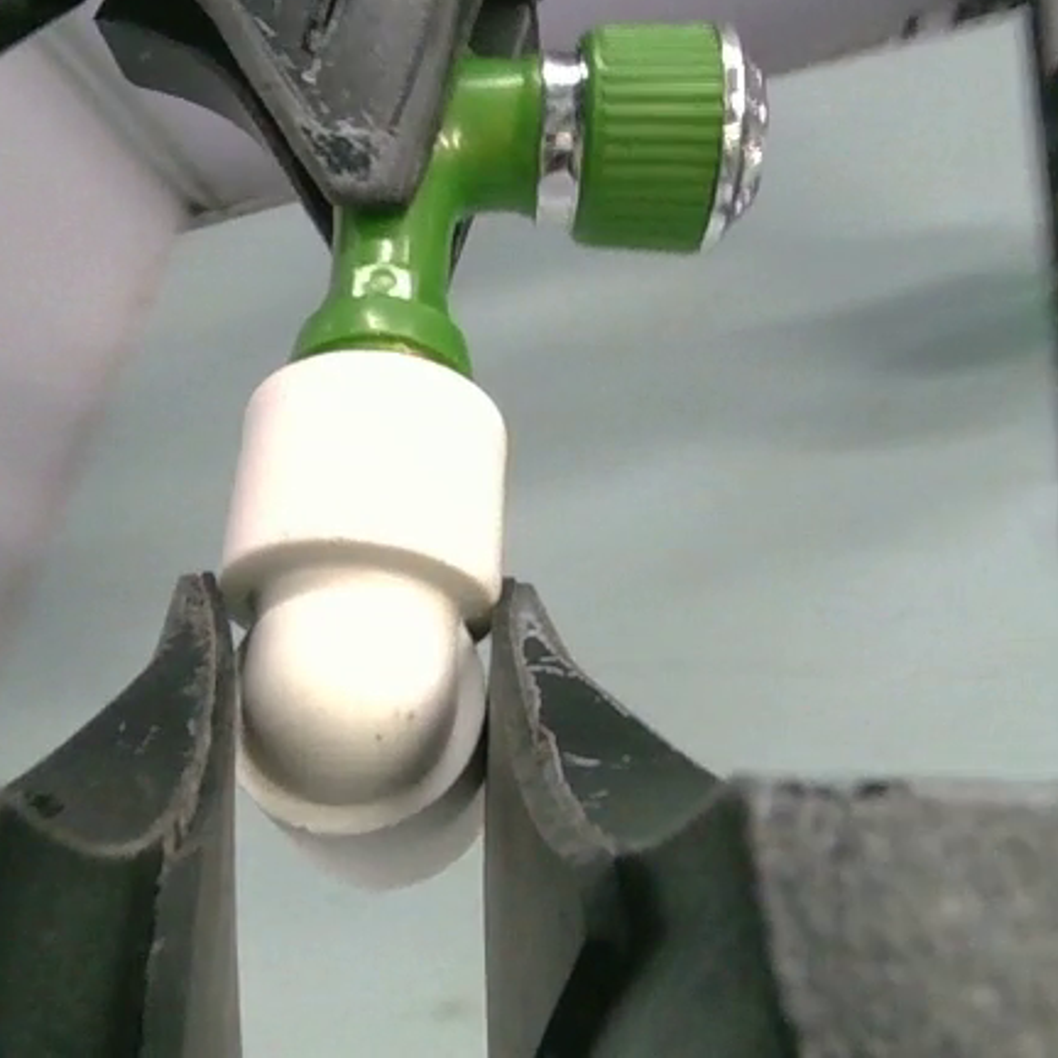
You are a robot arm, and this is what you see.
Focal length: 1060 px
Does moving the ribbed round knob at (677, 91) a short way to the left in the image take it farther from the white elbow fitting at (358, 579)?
no
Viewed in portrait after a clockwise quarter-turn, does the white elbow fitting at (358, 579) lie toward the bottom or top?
top
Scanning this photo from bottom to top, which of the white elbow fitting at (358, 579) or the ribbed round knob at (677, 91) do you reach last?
the ribbed round knob
